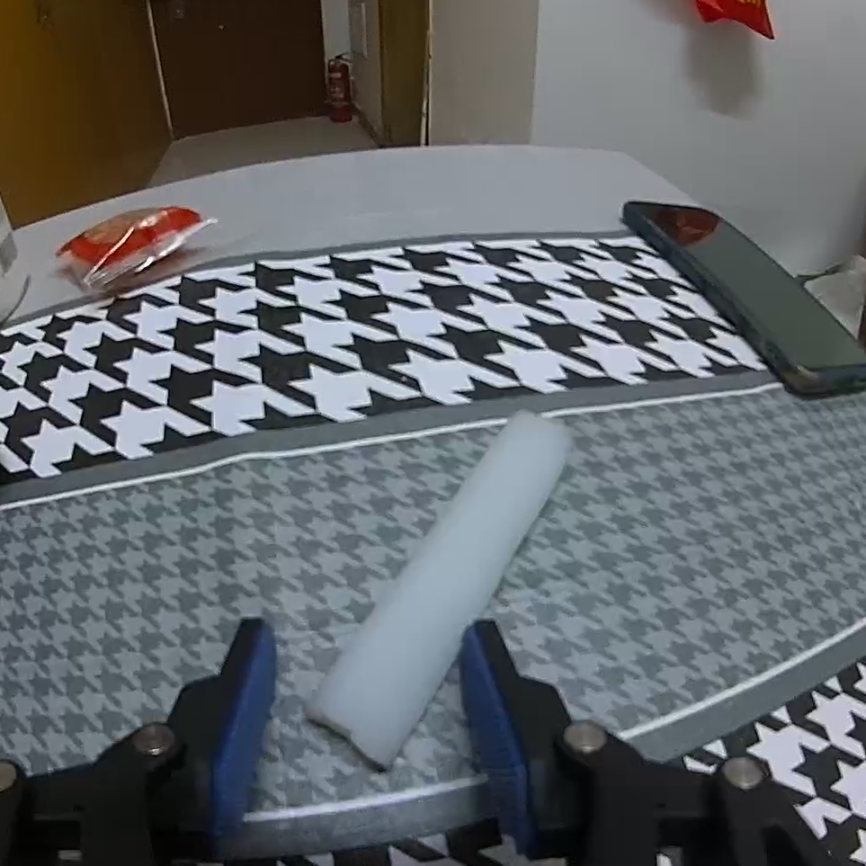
> The white foam stick at x=393, y=665 and the dark phone at x=793, y=332: distance? Answer in a sentence.
My estimate is 23.4 cm.
> What's the grasp width for the white foam stick at x=393, y=665? Tell me briefly.
Looks like 2.1 cm.
> Tell me which of the white foam stick at x=393, y=665 and the dark phone is more distant from the lens. Answer in a sentence.
It's the dark phone.
